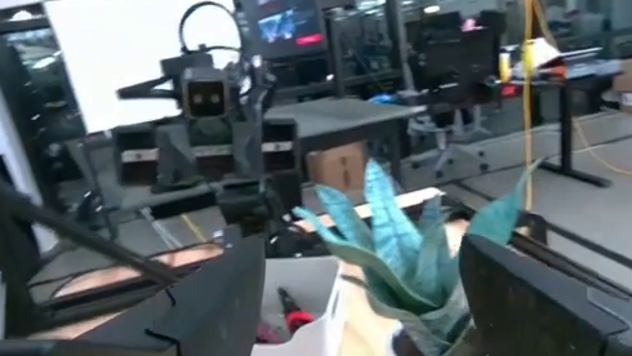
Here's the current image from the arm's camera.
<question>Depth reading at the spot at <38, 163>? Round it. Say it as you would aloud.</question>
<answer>three hundred twenty-four centimetres</answer>
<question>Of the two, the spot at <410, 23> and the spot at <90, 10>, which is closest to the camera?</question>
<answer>the spot at <90, 10></answer>
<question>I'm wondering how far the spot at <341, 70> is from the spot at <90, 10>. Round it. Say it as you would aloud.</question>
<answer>two hundred twenty-one centimetres</answer>
